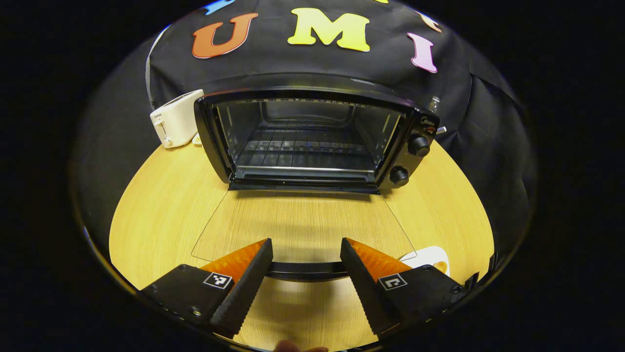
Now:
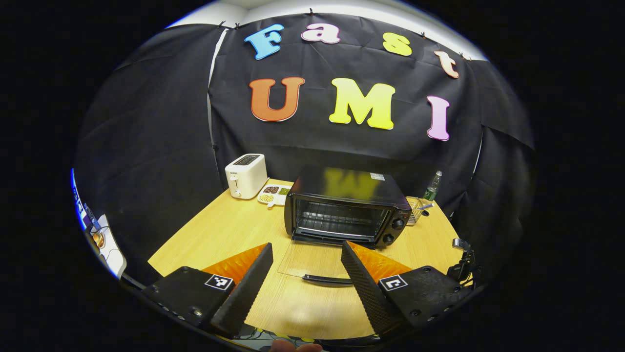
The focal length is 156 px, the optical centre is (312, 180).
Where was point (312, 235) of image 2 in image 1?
[264, 179]
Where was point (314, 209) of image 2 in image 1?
[265, 137]
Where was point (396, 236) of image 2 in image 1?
[412, 169]
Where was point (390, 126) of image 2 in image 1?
[366, 48]
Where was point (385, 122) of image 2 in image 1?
[360, 44]
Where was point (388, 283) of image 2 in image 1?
on the gripper
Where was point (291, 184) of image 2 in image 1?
hidden
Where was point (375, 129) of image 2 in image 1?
[347, 50]
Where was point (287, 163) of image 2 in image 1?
hidden
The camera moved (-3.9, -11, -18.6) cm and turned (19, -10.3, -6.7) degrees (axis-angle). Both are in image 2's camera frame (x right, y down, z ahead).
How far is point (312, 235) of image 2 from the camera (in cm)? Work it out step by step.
Same point in image 1: (264, 179)
Lens distortion: too large to triangulate
Depth ≈ 42.3 cm
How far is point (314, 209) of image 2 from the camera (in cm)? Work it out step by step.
Same point in image 1: (265, 137)
Lens distortion: too large to triangulate
Depth ≈ 50.3 cm
